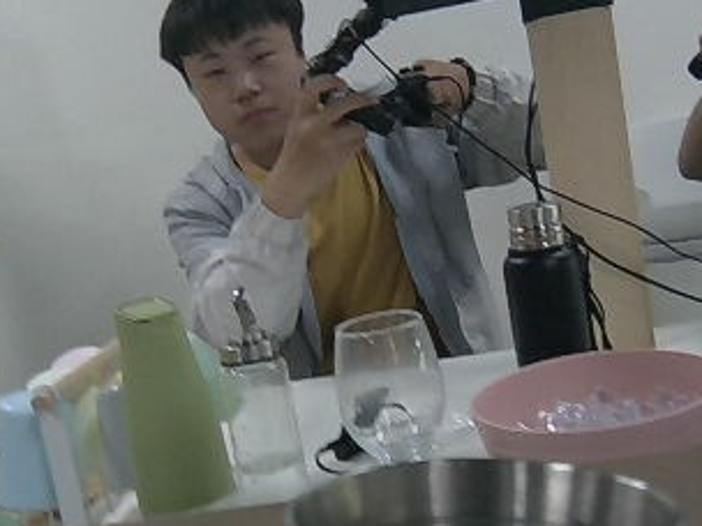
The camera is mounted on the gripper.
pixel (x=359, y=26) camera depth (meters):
1.3
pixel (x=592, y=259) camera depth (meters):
1.2
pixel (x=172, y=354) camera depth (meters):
0.8
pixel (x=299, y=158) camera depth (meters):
1.1
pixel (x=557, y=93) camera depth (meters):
1.2
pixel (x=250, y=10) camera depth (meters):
1.3
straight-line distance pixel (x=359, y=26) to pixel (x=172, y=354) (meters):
0.7
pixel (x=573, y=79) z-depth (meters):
1.2
